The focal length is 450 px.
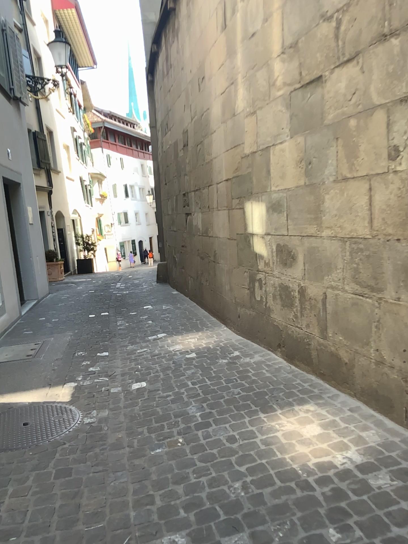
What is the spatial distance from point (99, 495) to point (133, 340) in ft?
8.97

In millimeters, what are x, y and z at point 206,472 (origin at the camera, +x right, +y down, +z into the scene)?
(11, 996, 2264)

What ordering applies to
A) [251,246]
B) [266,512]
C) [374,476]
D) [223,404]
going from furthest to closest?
[251,246], [223,404], [374,476], [266,512]

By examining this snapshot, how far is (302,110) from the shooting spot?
10.2 ft

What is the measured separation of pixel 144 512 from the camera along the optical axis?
202 centimetres

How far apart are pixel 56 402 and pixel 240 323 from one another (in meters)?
1.91

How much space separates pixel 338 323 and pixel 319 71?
63.5 inches

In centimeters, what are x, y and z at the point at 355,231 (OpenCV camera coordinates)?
(90, -24, 270)

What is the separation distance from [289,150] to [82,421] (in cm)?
237

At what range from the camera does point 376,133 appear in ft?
7.98

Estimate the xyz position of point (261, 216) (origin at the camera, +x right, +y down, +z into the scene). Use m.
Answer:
(0.49, -0.47, 3.85)

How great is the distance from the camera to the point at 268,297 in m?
3.89

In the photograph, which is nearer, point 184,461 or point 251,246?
point 184,461

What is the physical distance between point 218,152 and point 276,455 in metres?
3.25

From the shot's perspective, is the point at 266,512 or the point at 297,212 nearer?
the point at 266,512

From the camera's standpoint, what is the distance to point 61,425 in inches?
117

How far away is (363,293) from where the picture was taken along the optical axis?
8.78ft

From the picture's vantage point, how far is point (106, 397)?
338 centimetres

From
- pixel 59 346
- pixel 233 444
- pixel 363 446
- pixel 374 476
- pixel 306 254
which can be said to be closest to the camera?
pixel 374 476

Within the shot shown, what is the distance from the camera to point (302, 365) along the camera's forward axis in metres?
3.43

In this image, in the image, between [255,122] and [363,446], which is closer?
[363,446]

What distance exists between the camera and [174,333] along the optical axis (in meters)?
4.95

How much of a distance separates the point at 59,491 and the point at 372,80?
2664mm
